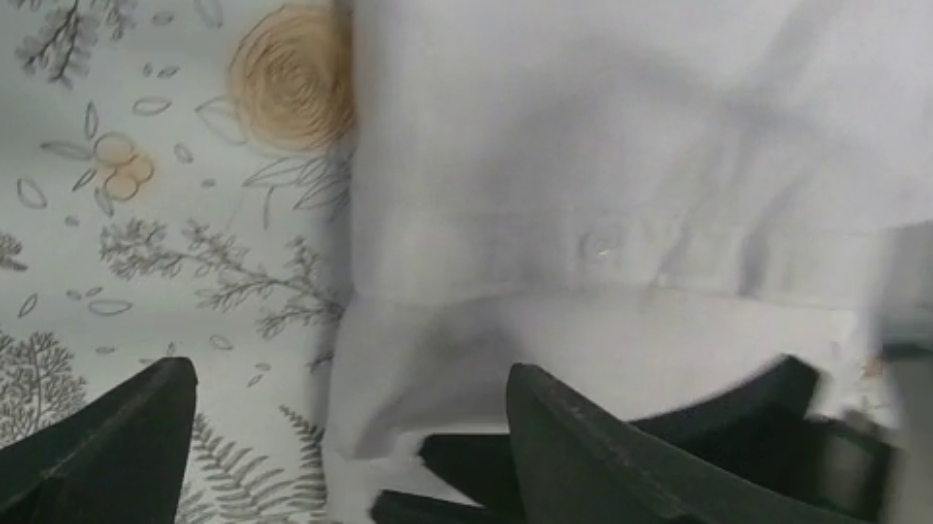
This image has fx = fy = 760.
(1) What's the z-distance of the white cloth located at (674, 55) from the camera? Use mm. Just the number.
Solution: 233
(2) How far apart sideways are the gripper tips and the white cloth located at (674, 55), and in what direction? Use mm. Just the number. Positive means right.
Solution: +99
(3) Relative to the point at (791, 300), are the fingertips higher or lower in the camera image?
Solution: lower
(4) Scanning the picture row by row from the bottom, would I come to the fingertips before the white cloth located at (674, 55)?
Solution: yes
